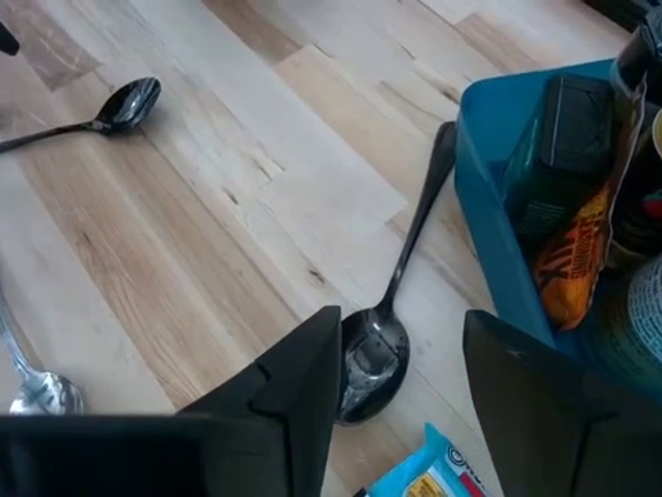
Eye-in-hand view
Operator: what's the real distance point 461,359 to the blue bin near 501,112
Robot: Measured point to point, point 461,359 and the blue bin near 501,112 are 5.4in apart.
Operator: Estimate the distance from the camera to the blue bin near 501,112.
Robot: The depth of the blue bin near 501,112 is 9.6in.
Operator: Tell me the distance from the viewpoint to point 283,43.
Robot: Measured from the camera, point 283,43 is 13.4in away.
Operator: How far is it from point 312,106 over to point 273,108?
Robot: Going straight from point 312,106 to point 273,108 covers 1.1in.
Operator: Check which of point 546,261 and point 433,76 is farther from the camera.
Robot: Between point 546,261 and point 433,76, the more distant from the lens is point 433,76.
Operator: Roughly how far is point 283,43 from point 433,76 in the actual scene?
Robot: Measured in 3D, the distance from point 283,43 to point 433,76 is 4.6in.
